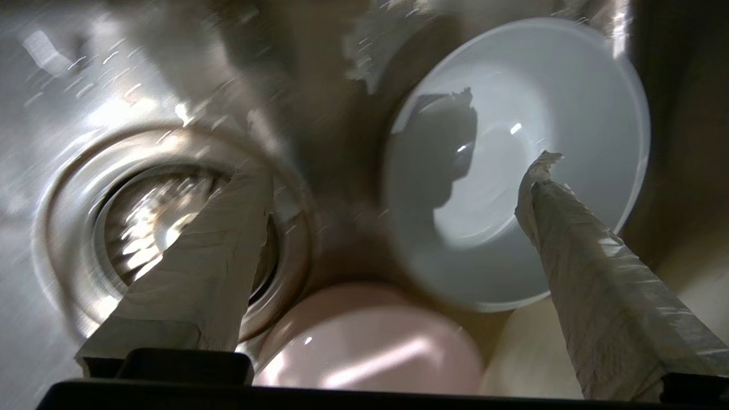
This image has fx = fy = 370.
In this photo, does the spot at pixel (x=99, y=42) lie less than 28 centimetres from the point the shot was taken from?
(A) No
(B) Yes
B
How far apart, point to point, are the spot at pixel (x=86, y=132) and the spot at pixel (x=606, y=180)?
(A) 24.9 centimetres
(B) 17.0 centimetres
A
How far from the camera would you say the spot at pixel (x=77, y=129) is?
(A) 14.4 centimetres
(B) 9.7 centimetres
A
how far is it the spot at pixel (x=99, y=42) to the spot at pixel (x=279, y=41)
(A) 3.7 centimetres
(B) 6.6 centimetres
(C) 2.1 centimetres
(D) 1.2 centimetres
B
depth check: the spot at pixel (x=86, y=132) beyond the spot at pixel (x=606, y=180)?
(A) Yes
(B) No
B
